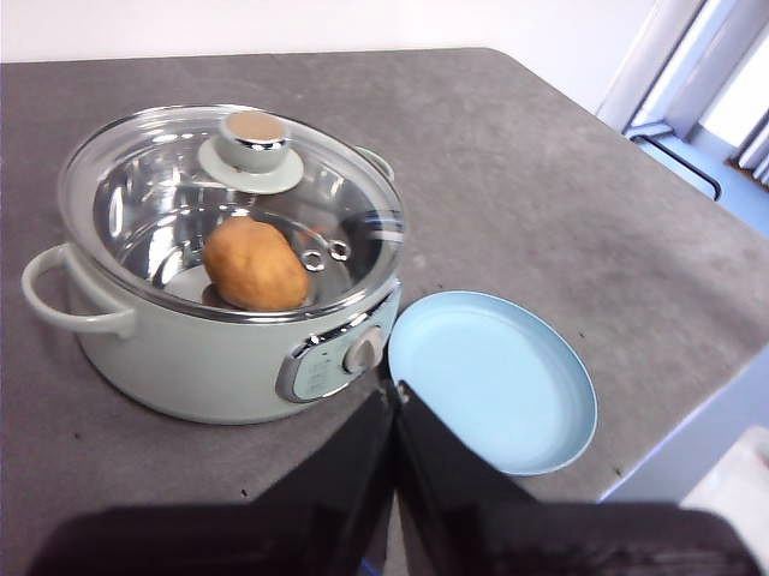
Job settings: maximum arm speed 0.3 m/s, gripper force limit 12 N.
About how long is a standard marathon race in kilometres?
About 42.2 km
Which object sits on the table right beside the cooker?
A light blue plate sits on the table next to the cooker.
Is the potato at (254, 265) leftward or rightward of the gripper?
left
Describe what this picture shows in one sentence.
A robot gripper is in front of a grey tabletop holding a pale electric pot with a glass lid, a brown potato-like item inside it, and a light blue plate beside it.
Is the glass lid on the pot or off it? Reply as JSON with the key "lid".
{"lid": "on"}
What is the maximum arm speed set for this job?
0.3 m/s
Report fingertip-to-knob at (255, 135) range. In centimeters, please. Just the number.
27.0
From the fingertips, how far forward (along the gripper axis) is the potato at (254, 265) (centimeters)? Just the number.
26.2
